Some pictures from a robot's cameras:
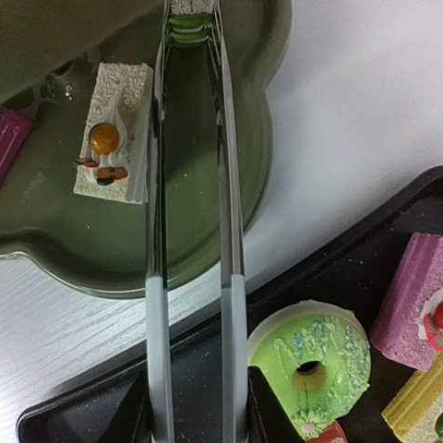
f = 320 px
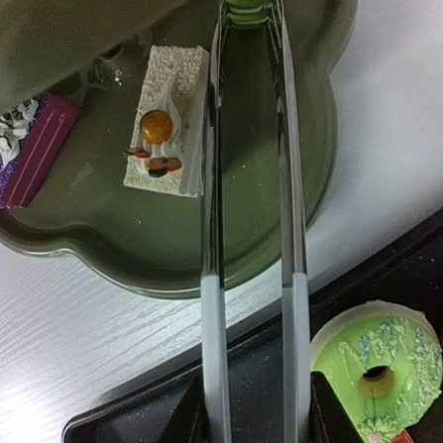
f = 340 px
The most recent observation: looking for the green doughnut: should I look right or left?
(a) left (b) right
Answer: (b)
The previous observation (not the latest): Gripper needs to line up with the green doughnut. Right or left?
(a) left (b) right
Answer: (b)
